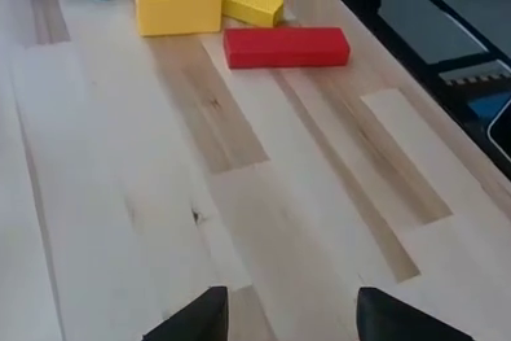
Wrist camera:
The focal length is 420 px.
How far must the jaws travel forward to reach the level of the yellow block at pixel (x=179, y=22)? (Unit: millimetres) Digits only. 247
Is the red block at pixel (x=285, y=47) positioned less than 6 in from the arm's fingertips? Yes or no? no
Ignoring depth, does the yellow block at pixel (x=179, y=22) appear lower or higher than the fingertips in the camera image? higher
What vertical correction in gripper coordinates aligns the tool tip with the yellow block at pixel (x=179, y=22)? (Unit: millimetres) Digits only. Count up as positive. 98
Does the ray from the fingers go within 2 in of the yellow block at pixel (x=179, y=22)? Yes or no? no
